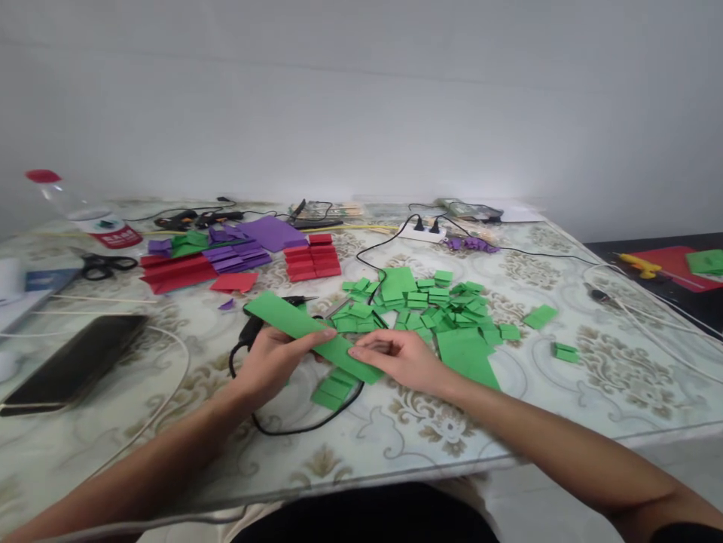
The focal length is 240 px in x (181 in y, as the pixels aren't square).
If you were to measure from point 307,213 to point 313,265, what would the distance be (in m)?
0.286

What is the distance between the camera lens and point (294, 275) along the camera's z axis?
518 mm

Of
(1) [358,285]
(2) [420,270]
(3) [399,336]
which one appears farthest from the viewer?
(2) [420,270]

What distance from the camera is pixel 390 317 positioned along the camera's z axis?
0.445m

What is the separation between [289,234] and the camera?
0.651m

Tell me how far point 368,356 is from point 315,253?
13.68 inches

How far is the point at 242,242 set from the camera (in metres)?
0.589

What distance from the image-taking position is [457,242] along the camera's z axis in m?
0.607

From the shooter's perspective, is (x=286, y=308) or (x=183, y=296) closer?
(x=286, y=308)

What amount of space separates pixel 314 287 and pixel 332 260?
88mm

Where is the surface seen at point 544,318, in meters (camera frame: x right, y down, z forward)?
(0.356, 0.121, 0.422)

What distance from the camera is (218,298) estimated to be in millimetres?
502

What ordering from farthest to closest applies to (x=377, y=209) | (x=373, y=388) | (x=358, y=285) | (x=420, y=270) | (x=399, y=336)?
(x=377, y=209) > (x=420, y=270) > (x=358, y=285) > (x=373, y=388) > (x=399, y=336)

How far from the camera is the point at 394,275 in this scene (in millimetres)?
522

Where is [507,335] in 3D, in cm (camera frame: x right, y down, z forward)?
(26.1, 15.2, 39.8)

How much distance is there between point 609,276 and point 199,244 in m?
0.978

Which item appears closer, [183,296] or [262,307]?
[262,307]

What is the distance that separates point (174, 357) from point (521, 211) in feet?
3.258

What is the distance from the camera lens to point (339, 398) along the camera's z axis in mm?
331

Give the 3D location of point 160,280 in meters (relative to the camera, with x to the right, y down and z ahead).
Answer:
(-0.381, 0.022, 0.524)

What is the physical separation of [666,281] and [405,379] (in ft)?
2.854

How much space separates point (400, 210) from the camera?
2.651ft
